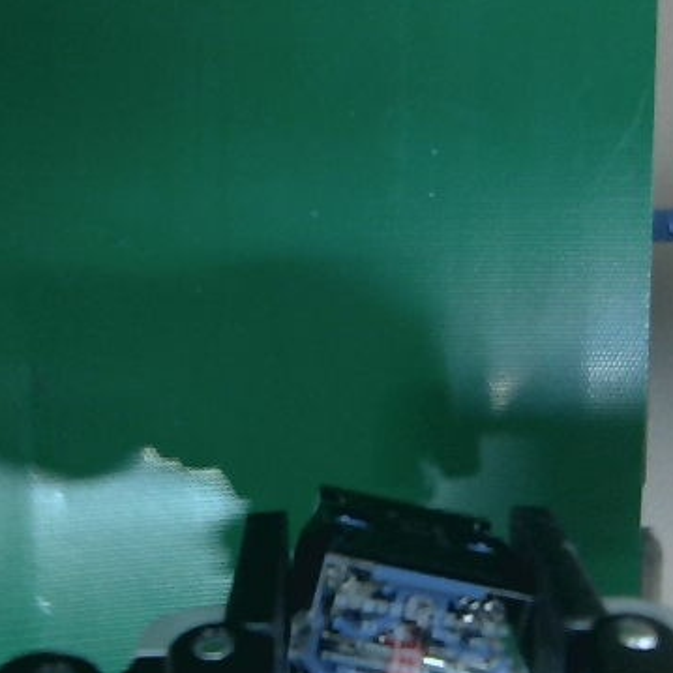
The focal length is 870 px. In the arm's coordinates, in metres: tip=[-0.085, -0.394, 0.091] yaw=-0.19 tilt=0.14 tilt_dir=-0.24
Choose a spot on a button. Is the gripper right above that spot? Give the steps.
Button: pixel (409, 625)
Going straight down, the gripper lands at: (396, 562)
Error right in the image ≈ -0.003 m
Error up in the image ≈ 0.001 m
Image right, in the arm's axes = (cos(yaw), sin(yaw)) = (cos(-0.19), sin(-0.19)) = (0.982, -0.189)
Image up, in the arm's axes = (-sin(yaw), cos(yaw)) = (0.189, 0.982)
Move = error right * image right + error up * image up = -0.003 * (0.982, -0.189) + 0.001 * (0.189, 0.982) = (-0.003, 0.002) m
Target = tip + move = (-0.085, -0.394) + (-0.003, 0.002) = (-0.088, -0.392) m
Distance to move = sqrt((-0.003)^2 + 0.002^2) = 0.004 m
Lined up (within 0.02 m)? 0.004 < 0.02, so yes
